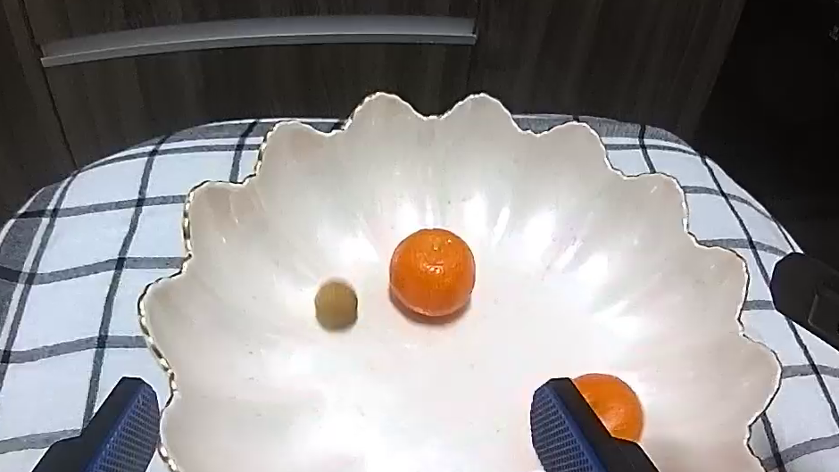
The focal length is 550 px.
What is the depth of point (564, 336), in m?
0.28
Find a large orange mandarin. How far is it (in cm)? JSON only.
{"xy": [432, 264], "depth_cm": 26.5}
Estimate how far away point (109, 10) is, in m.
0.60
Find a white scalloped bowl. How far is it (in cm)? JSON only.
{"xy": [368, 454], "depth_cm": 23.3}
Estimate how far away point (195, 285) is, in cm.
23.7
